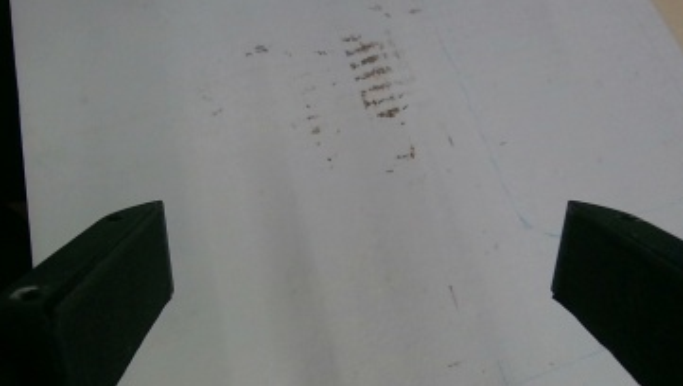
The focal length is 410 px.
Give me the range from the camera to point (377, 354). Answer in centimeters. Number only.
24.2
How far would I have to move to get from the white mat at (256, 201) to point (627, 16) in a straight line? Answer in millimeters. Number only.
345
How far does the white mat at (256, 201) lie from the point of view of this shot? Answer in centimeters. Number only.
26.0
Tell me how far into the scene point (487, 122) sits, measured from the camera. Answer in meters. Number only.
0.302
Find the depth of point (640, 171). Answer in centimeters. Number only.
30.7
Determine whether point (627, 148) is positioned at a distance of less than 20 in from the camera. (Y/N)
Y.
